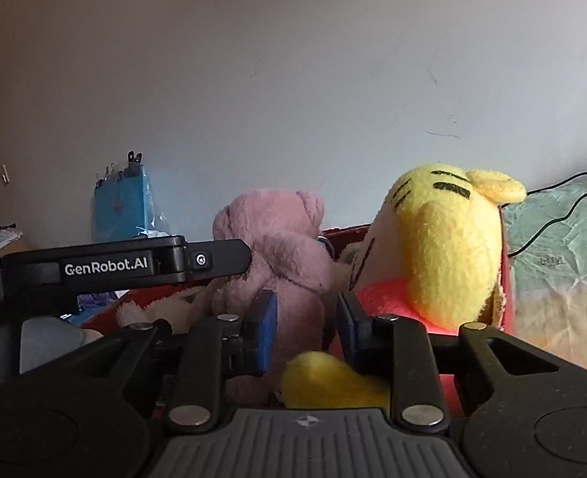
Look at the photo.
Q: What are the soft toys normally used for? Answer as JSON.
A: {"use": "playing and cuddling"}
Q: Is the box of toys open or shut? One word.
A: Open
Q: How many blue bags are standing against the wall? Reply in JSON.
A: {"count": 1}
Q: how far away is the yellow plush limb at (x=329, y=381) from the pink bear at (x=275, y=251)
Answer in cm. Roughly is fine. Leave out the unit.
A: 10
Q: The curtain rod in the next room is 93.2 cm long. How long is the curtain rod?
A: The curtain rod is 93.2 cm long.
